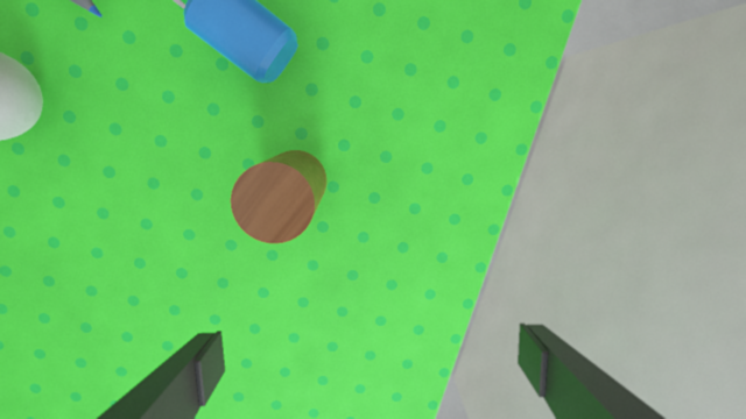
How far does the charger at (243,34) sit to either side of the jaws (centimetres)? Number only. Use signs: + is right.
-4.7

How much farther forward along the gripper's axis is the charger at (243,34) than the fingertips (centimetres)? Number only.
5.6

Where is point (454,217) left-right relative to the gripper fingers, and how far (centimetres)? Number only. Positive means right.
+4.1

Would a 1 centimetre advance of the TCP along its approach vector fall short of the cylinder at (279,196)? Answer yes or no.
yes

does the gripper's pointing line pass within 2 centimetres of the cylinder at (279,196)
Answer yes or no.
no

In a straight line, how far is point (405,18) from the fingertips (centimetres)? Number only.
13.9

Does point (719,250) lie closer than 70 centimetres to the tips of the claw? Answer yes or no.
yes

